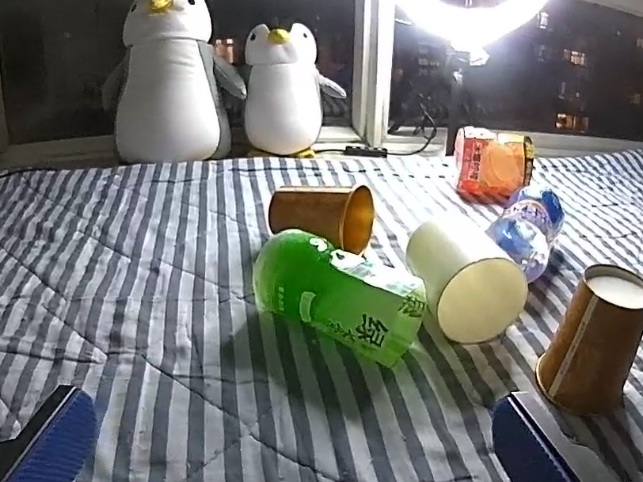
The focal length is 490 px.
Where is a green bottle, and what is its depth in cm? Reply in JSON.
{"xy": [364, 305], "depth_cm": 31.9}
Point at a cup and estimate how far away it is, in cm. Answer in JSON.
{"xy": [333, 212], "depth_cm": 43.5}
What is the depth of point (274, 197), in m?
0.478
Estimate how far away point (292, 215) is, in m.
0.461
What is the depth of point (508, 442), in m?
0.100
